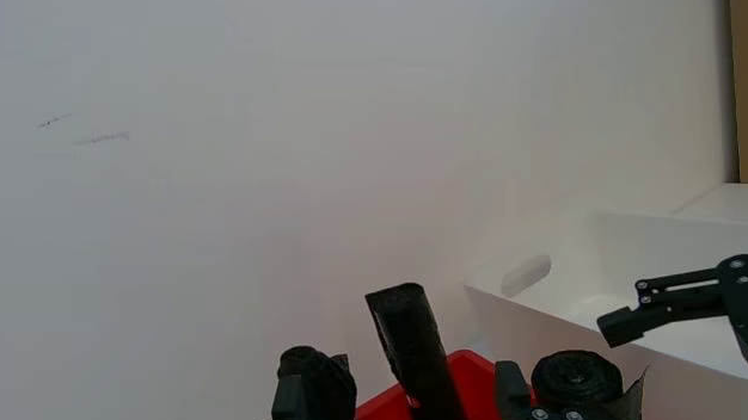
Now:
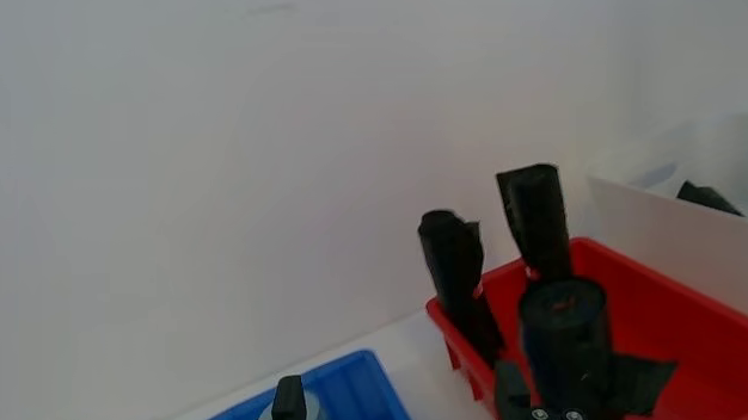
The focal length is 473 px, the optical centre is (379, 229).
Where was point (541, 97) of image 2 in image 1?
[413, 206]
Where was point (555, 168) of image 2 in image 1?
[421, 287]
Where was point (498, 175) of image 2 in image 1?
[368, 297]
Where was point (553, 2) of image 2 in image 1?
[413, 118]
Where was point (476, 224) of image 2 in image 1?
[344, 357]
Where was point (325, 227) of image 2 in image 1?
[186, 365]
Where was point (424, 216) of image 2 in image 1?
[283, 357]
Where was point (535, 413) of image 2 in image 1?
on the gripper
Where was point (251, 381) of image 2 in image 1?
out of view
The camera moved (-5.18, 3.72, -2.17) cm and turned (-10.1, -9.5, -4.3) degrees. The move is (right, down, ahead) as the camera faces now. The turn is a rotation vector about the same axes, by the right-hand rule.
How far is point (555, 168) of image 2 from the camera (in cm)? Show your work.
Match in image 1: (421, 287)
Lens distortion: small
With the camera's turn undone = (421, 287) rotated by (10.1, 9.5, 4.3) degrees = (500, 210)
Parallax in x = 500 - 555 = -55 px
Pixels from centre = 500 - 379 = 121 px
Depth = (focal length · move right - pixels from centre · move ahead) / parallax = (473 · (-5.18) - 121 · (-2.17)) / (-55) = (-2450.14 - (-262.57)) / (-55) = -2187.57 / (-55) = 39.8 cm
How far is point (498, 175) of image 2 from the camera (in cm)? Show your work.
Match in image 1: (368, 297)
Lens distortion: small
With the camera's turn undone = (368, 297) rotated by (10.1, 9.5, 4.3) degrees = (445, 215)
Parallax in x = 445 - 498 = -53 px
Pixels from centre = 445 - 379 = 66 px
Depth = (focal length · move right - pixels from centre · move ahead) / parallax = (473 · (-5.18) - 66 · (-2.17)) / (-53) = (-2450.14 - (-143.22)) / (-53) = -2306.92 / (-53) = 43.5 cm
